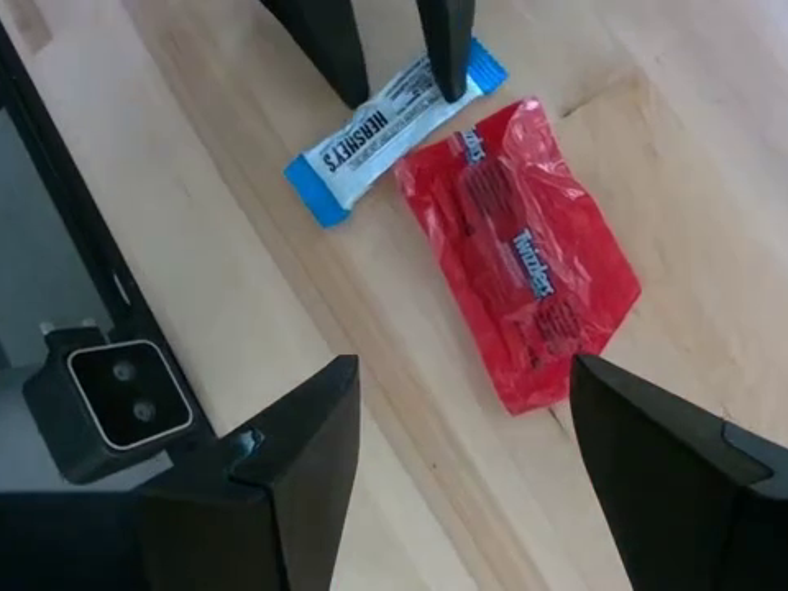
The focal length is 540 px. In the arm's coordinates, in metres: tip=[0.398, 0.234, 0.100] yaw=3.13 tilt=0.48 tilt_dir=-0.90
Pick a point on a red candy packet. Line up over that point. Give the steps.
Red candy packet: at (539, 273)
Going straight down, the gripper lands at: (538, 345)
Error right in the picture ≈ 0.001 m
Error up in the picture ≈ 0.026 m
Picture right, in the arm's axes = (cos(yaw), sin(yaw)) = (cos(3.13), sin(3.13)) = (-1.000, 0.012)
Picture up, in the arm's axes = (-sin(yaw), cos(yaw)) = (-0.012, -1.000)
Move = error right * picture right + error up * picture up = 0.001 * (-1.000, 0.012) + 0.026 * (-0.012, -1.000) = (-0.001, -0.026) m
Target = tip + move = (0.398, 0.234) + (-0.001, -0.026) = (0.397, 0.208) m
Distance to move = sqrt((-0.001)^2 + (-0.026)^2) = 0.026 m
Already lined up (within 0.02 m)? 0.026 >= 0.02, so no
